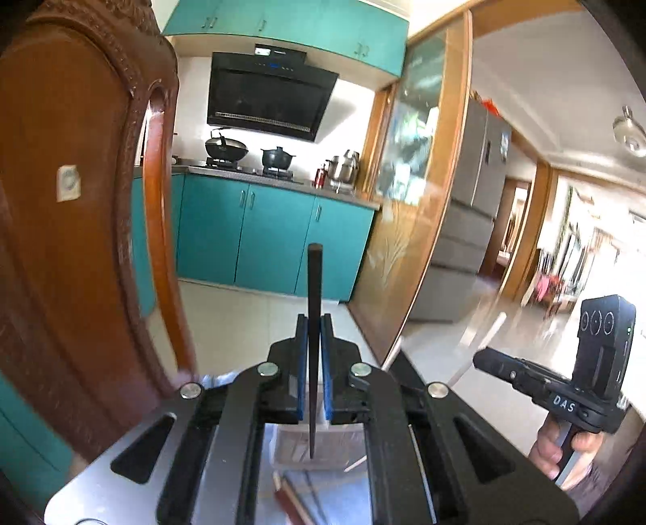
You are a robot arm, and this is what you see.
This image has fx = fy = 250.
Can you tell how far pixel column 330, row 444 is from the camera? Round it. The camera is 28 cm from pixel column 330, row 444.
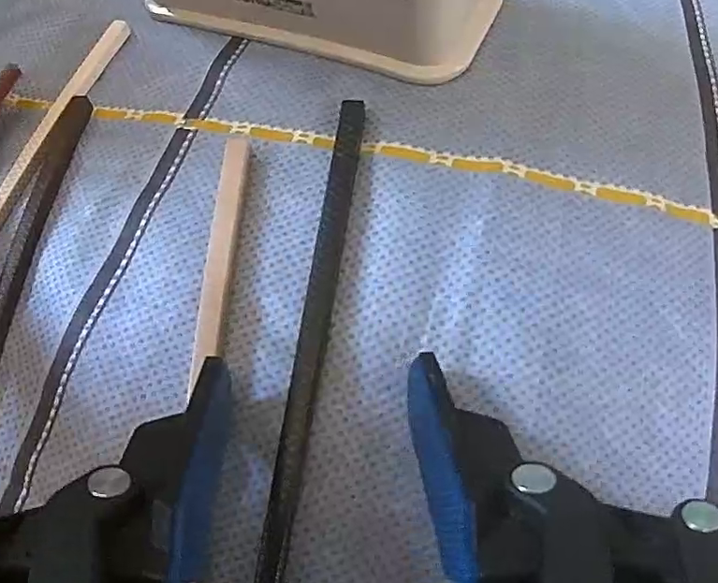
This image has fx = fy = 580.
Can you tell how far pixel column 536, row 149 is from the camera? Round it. The camera is 16 cm from pixel column 536, row 149.
